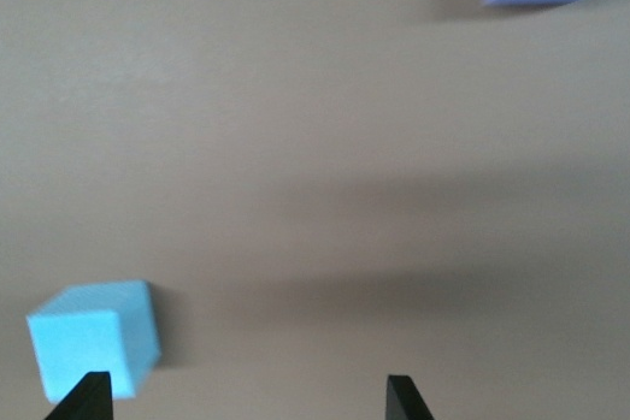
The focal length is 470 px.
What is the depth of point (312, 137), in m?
0.324
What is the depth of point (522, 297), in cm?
34.1
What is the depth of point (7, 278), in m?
0.354
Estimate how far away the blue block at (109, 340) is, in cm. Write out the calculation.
Physical size ~ 8.0 cm
Edges: (35, 353), (155, 332)
Size in pixels = sqrt((155 - 35)**2 + (353 - 332)**2) = 122 px
Distance = focal length * physical size / size in pixels = 470 * 8.0 / 122 = 30.8 cm
